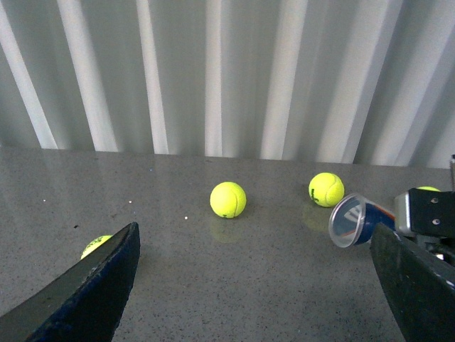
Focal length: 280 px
1. Is the breadth of the fuzzy yellow-green tennis ball @ (228, 197) smaller than 100 millimetres?
Options: Yes | No
Yes
